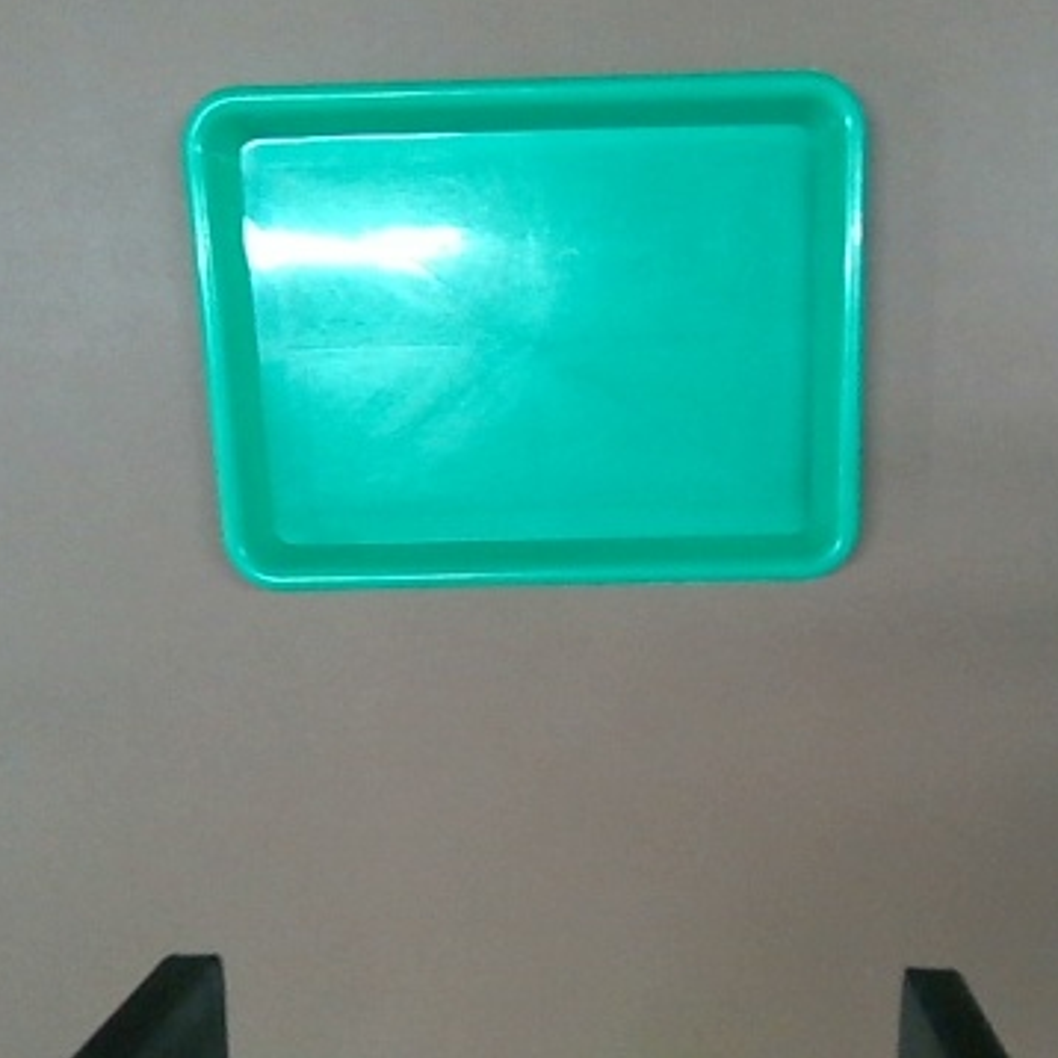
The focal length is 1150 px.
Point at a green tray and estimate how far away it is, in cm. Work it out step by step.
Position in the image: (539, 323)
Edges: (206, 339), (862, 323)
Size in the image = √((862 - 206)² + (339 - 323)²) = 656 px
Physical size ≈ 33.7 cm
Distance = focal length · physical size / size in the image = 1150 · 33.7 / 656 = 59.1 cm
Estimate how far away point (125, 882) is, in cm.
68.2
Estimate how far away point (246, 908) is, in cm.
68.6
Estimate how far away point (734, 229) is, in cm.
59.4
